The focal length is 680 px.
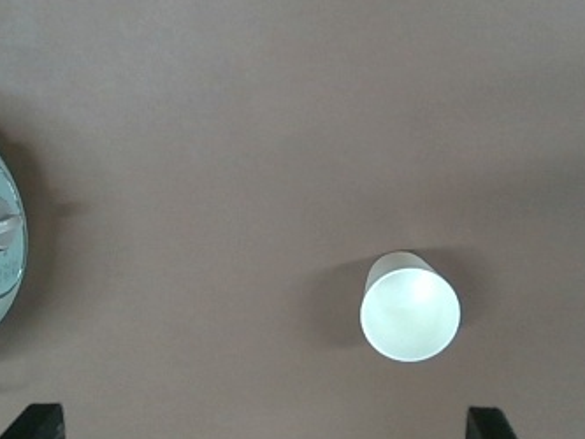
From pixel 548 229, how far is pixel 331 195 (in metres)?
0.19

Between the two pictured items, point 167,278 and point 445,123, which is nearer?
point 445,123

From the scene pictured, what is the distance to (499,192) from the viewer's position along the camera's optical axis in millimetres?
590

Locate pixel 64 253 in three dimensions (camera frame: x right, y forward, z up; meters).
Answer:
(-0.207, 0.623, -0.030)

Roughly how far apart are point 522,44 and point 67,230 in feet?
1.41

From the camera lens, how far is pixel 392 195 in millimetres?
596

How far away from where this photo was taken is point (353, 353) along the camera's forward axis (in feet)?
2.07

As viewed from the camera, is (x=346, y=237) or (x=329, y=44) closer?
(x=329, y=44)

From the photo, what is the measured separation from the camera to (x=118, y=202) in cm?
60.9

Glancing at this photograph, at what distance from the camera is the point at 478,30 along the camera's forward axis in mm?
559

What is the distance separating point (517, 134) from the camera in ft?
1.90

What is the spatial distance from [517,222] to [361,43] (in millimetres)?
208

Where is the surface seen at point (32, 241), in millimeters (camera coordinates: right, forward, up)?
(-235, 622, -19)

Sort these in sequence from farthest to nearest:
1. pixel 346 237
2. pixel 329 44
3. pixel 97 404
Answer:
pixel 97 404 > pixel 346 237 > pixel 329 44

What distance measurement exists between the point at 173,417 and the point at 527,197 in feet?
1.26

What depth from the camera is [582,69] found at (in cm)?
56.2

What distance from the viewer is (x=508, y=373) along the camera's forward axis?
0.63 m

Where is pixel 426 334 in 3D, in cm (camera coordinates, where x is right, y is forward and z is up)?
(10.5, 53.4, -8.9)

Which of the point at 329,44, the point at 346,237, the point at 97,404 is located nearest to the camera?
the point at 329,44

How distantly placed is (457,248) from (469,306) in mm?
56

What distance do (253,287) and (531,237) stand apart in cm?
25.1

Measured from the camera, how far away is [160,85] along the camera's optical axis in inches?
22.97

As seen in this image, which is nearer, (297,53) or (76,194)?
(297,53)
